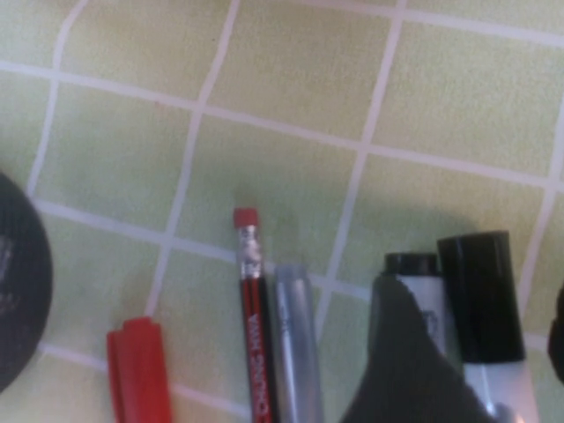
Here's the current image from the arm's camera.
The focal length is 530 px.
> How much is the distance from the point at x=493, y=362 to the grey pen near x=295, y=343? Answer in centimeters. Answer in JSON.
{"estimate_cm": 4.8}
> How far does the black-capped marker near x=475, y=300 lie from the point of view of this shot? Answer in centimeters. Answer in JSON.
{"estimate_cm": 12.7}
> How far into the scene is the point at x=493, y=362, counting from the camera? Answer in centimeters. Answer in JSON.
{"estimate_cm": 12.6}
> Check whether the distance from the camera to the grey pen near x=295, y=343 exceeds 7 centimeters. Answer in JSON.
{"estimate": true}
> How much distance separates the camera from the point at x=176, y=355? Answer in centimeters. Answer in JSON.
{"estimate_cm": 15.0}
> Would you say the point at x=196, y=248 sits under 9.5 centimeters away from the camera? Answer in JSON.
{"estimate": false}
